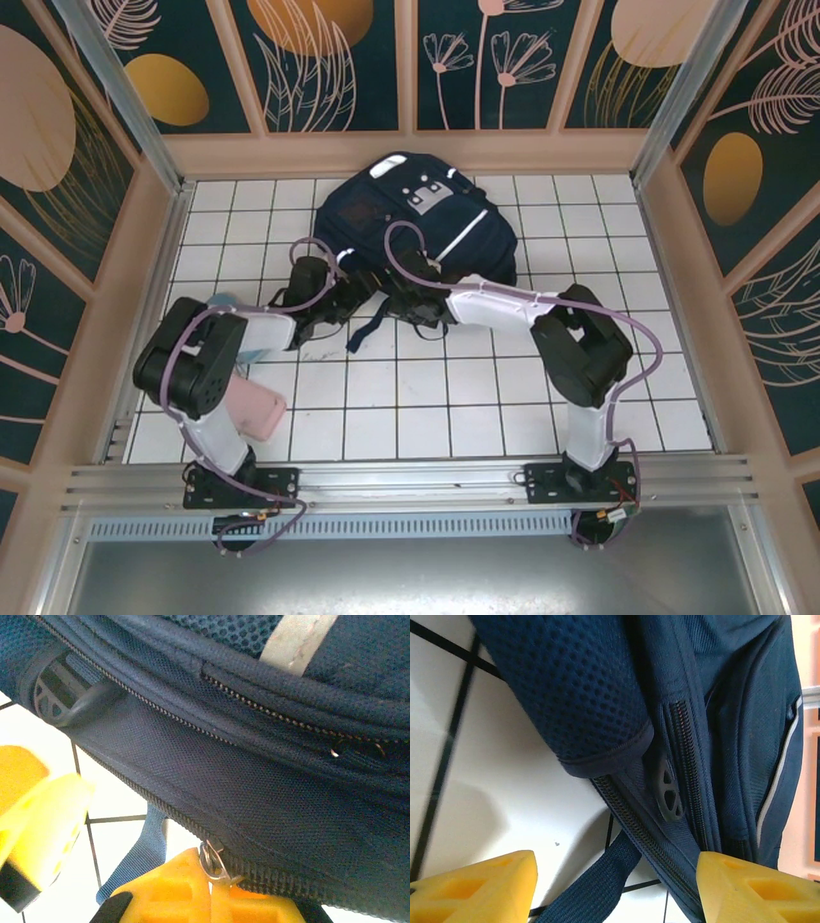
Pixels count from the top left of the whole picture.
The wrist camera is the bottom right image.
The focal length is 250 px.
[INFO] lateral correction for the black plastic puller at column 666, row 789: right
[INFO] lateral correction for the blue strap at column 595, row 884: left
[INFO] the blue strap at column 595, row 884 camera depth (mm): 126
[INFO] gripper advance to level with the black plastic puller at column 666, row 789 (mm): 18
